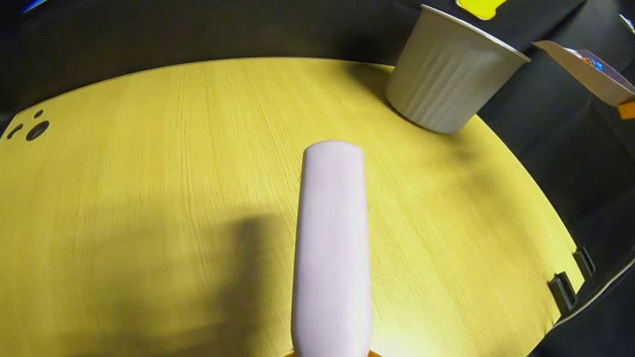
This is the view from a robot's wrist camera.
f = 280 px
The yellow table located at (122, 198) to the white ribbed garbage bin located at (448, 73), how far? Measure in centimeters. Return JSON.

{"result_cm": 46.4}

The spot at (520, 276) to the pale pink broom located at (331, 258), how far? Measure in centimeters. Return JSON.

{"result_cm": 36.0}

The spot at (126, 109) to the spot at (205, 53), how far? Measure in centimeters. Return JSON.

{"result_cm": 18.1}

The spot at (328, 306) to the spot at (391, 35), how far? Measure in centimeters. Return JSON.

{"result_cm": 57.1}

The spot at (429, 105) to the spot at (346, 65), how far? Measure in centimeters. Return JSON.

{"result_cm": 22.0}

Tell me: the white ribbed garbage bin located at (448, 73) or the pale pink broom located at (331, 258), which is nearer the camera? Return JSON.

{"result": "pale pink broom"}

